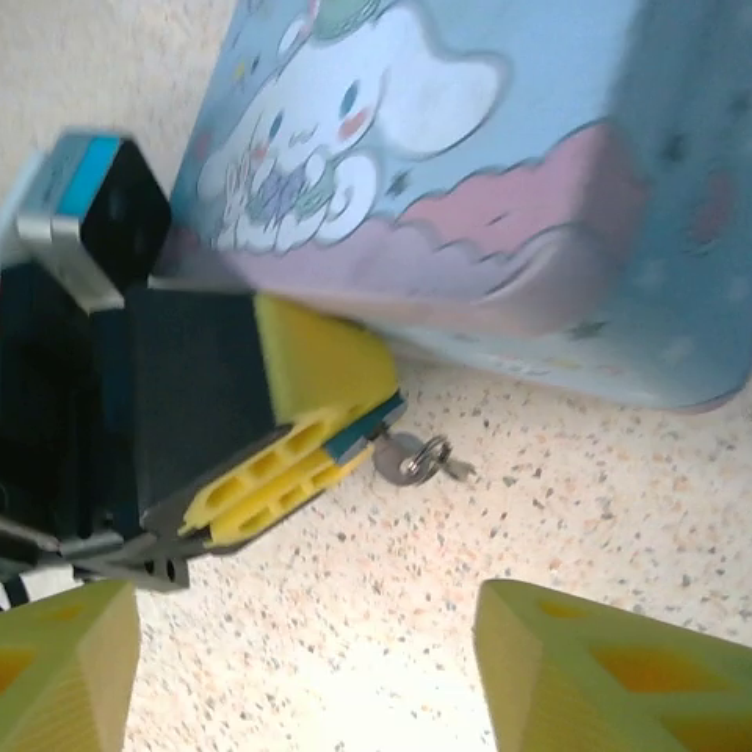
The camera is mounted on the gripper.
Input: How far is the tin at (498, 204) in front of your fingers, counting only the gripper's forward direction in centimetres? Digits only.
Output: 2.9
Input: What move in the plane normal to the approach direction makes the tool tip face the tin at (498, 204) head-on in centimetres? Digits only. Use signs: + is right and down.
Output: (+3.0, -5.5)
Input: How deep is the padlock at (397, 456) relative to the fingertips, in the gripper's pointing direction in centimetres? Digits only.
Output: 6.6
Input: can u tell if the padlock at (397, 456) is left or right of gripper
Output: right
